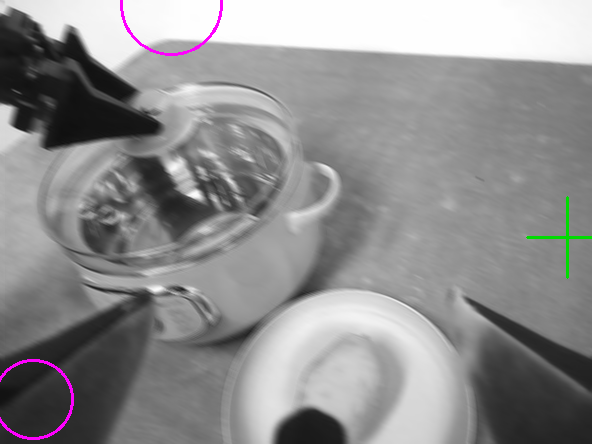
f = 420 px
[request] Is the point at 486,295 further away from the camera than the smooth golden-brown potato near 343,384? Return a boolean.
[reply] true
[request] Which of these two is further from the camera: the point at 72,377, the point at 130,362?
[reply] the point at 130,362
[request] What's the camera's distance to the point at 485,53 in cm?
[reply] 68.3 centimetres
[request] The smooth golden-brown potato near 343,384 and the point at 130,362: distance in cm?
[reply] 23.3 centimetres
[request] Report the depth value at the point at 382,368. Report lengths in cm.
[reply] 33.3 centimetres
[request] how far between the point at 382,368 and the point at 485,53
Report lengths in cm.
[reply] 57.4 centimetres
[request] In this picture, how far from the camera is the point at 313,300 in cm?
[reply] 41.0 centimetres
